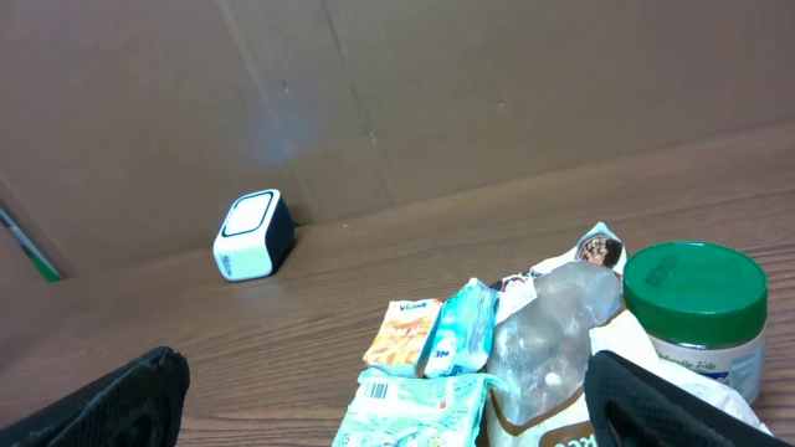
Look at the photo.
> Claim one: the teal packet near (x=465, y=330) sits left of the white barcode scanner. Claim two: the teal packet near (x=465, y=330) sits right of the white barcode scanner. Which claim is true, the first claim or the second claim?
the second claim
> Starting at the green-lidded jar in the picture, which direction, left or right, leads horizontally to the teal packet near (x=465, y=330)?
left
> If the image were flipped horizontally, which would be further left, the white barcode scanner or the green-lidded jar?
the green-lidded jar
